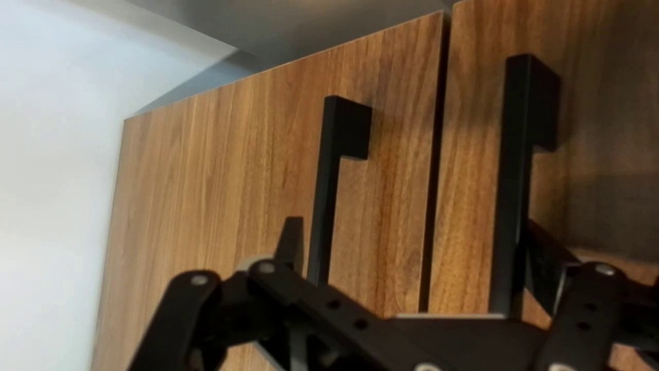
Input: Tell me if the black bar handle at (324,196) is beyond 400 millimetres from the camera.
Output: no
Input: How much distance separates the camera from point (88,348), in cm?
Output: 62 centimetres
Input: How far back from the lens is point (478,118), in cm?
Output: 19 centimetres
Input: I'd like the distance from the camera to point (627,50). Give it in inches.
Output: 6 inches
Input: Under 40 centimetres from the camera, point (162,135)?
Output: no
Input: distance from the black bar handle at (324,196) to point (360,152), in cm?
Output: 4 centimetres
